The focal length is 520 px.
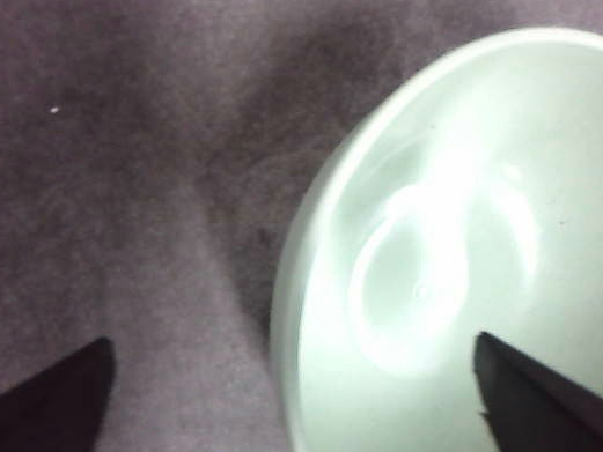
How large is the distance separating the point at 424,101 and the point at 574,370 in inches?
3.98

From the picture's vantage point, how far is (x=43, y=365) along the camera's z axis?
0.134 metres

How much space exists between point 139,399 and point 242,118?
8.3 cm

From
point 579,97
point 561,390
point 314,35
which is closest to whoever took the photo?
point 561,390

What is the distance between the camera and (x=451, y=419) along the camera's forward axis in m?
0.158

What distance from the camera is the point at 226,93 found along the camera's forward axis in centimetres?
14.9

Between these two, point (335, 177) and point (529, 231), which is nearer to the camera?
point (335, 177)

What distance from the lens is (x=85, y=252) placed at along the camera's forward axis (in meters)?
0.137

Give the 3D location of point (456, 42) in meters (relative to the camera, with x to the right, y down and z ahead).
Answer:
(0.051, -0.061, 0.175)

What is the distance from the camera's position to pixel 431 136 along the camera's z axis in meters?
0.147

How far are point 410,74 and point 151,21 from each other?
0.265 feet

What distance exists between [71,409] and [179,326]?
0.046m

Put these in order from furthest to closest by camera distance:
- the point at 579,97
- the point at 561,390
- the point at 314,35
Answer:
the point at 314,35 → the point at 579,97 → the point at 561,390

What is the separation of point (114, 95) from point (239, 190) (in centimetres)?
4.2

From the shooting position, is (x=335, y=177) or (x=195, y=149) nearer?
(x=335, y=177)

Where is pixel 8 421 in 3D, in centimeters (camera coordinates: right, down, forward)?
(-4.7, 3.2, 8.5)

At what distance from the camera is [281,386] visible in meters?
0.101

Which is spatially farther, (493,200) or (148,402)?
(493,200)

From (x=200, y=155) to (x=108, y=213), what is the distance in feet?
0.096

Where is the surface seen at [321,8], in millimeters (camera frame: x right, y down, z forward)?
(6, -65, 158)

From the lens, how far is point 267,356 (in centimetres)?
15.5

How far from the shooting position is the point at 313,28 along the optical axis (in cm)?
15.7

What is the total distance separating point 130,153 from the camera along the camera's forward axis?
0.461ft
